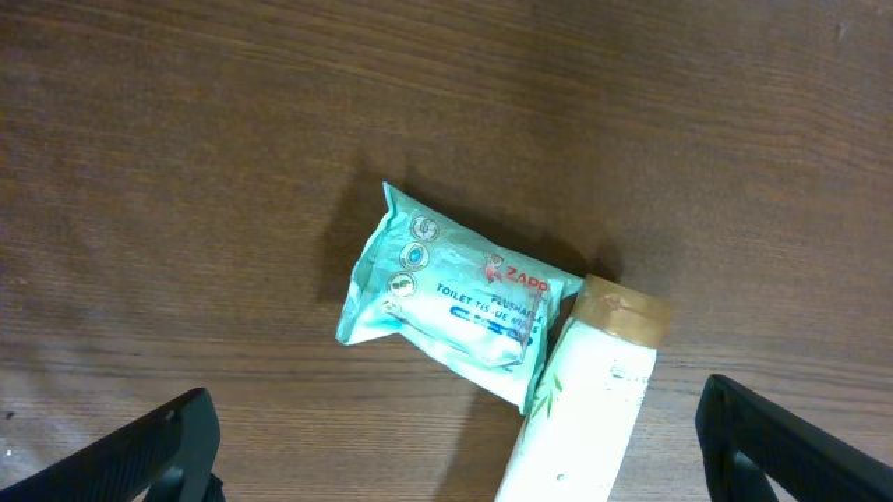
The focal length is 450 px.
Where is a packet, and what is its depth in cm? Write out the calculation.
Pixel: (448, 290)
Opposite edges: (358, 260), (545, 340)
Apparent span = √((545 - 358)² + (340 - 260)²) = 203 px
Physical span ≈ 10.3 cm
Distance from the camera = focal length · physical span / apparent span = 450 · 10.3 / 203 = 22.8 cm
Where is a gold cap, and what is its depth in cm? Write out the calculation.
Pixel: (634, 315)
Opposite edges: (577, 296), (667, 328)
Apparent span = √((667 - 577)² + (328 - 296)²) = 96 px
Physical span ≈ 4.9 cm
Distance from the camera = focal length · physical span / apparent span = 450 · 4.9 / 96 = 23.0 cm
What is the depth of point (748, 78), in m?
0.281
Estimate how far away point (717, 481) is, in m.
0.082
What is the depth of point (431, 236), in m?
0.222
